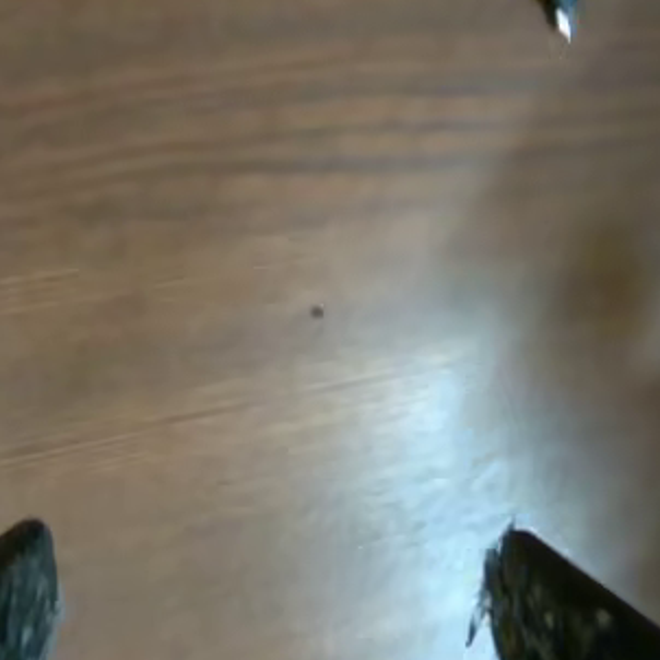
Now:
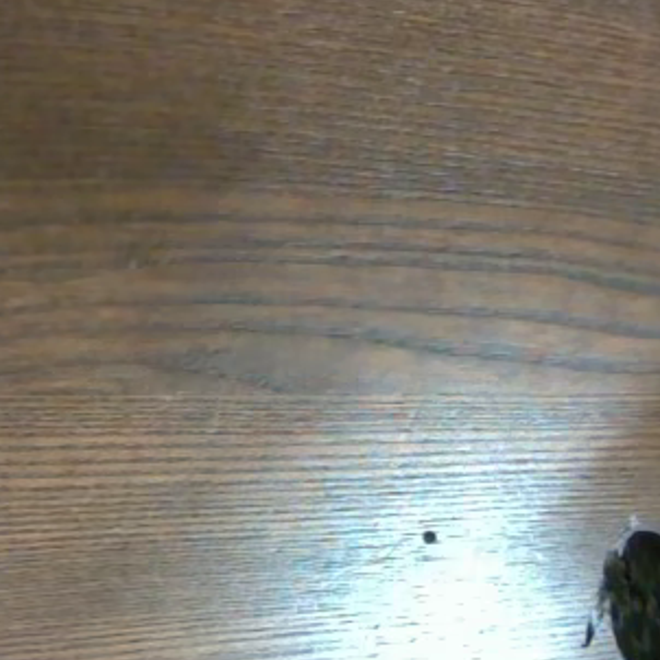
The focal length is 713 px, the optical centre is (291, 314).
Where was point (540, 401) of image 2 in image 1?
[386, 195]
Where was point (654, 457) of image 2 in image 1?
[496, 228]
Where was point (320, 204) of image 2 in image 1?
[170, 68]
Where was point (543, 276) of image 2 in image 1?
[369, 95]
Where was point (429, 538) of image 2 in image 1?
[314, 313]
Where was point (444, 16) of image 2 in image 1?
out of view
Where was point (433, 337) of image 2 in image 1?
[285, 158]
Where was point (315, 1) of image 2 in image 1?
out of view
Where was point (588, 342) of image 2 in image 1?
[419, 142]
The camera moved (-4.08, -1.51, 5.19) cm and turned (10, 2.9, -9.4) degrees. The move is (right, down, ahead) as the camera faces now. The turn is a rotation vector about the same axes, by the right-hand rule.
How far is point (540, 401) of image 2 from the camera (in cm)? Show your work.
Same point in image 1: (386, 195)
Lens distortion: small
Corrected for the turn = (386, 195) rotated by (-10, -2.9, 9.4) degrees = (356, 334)
Disparity in x = 356 - 540 = -184 px
Pixels from centre = 356 - 291 = 65 px
Depth = (focal length * move right - pixels from centre * move ahead) / disparity = (713 * (-4.08) - 65 * 5.19) / (-184) = (-2909.04 - 337.35) / (-184) = -3246.39 / (-184) = 17.6 cm
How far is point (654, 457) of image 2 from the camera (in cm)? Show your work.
Same point in image 1: (496, 228)
Lens distortion: small
Corrected for the turn = (496, 228) rotated by (-10, -2.9, 9.4) degrees = (458, 384)
Disparity in x = 458 - 654 = -196 px
Pixels from centre = 458 - 291 = 167 px
Depth = (focal length * move right - pixels from centre * move ahead) / disparity = (713 * (-4.08) - 167 * 5.19) / (-196) = (-2909.04 - 866.73) / (-196) = -3775.77 / (-196) = 19.3 cm
